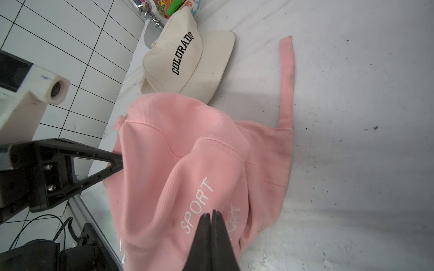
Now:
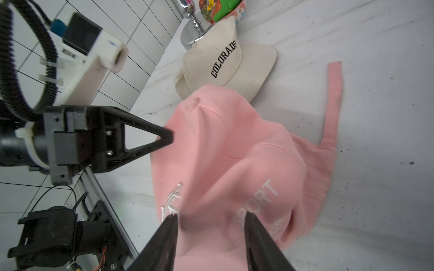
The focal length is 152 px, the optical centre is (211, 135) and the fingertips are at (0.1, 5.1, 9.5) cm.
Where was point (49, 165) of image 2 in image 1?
out of view
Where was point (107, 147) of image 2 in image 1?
[48, 182]
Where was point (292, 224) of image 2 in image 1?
[252, 217]
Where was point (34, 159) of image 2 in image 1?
out of view
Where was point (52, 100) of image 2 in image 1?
out of view
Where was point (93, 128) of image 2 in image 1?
[24, 166]
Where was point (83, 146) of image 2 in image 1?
[12, 186]
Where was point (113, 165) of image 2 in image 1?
[56, 200]
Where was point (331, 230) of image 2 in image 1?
[304, 215]
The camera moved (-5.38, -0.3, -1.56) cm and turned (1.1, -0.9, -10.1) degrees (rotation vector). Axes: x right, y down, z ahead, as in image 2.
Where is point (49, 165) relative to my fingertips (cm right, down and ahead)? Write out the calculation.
Match in image 1: out of view, so can't triangulate
Depth by eye ≈ 13.3 cm
Right of the camera = (x − centre x) × depth ÷ focal length = (49 − 211) × 13.3 ÷ 152 = -14.2 cm
Down from the camera = (y − centre y) × depth ÷ focal length = (165 − 135) × 13.3 ÷ 152 = 2.6 cm
From the fingertips = (right, down, depth) − fingertips = (-14.2, 2.6, 13.3) − (0.1, 5.1, 9.5) = (-14.3, -2.5, 3.8) cm
Between the fingers? no
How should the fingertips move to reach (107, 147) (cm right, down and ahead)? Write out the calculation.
Match in image 1: (48, 182)
Lens distortion: small
With the camera's turn undone = (48, 182) rotated by (-1.1, 0.9, 10.1) degrees = (47, 156)
Disparity in x = 47 − 107 = -60 px
Pixels from centre = 47 − 211 = -164 px
Depth = (focal length × move right − pixels from centre × move ahead) ÷ disparity = (152 × (-5.38) − (-164) × (-1.56)) ÷ (-60) = (-817.76 − 255.84) ÷ (-60) = -1073.6 ÷ (-60) = 17.9 cm
Right of the camera = (x − centre x) × depth ÷ focal length = (107 − 211) × 17.9 ÷ 152 = -12.2 cm
Down from the camera = (y − centre y) × depth ÷ focal length = (147 − 135) × 17.9 ÷ 152 = 1.4 cm
From the fingertips = (right, down, depth) − fingertips = (-12.2, 1.4, 17.9) − (0.1, 5.1, 9.5) = (-12.3, -3.7, 8.4) cm
Between the fingers? no
